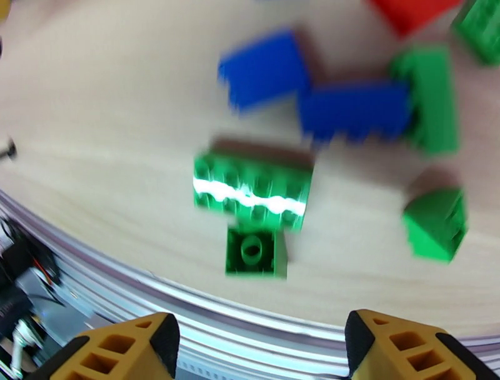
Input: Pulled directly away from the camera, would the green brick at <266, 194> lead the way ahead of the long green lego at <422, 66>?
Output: Yes
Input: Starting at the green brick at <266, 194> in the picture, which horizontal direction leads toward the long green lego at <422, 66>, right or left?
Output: Right
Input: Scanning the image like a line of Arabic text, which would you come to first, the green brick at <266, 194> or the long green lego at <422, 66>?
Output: The long green lego
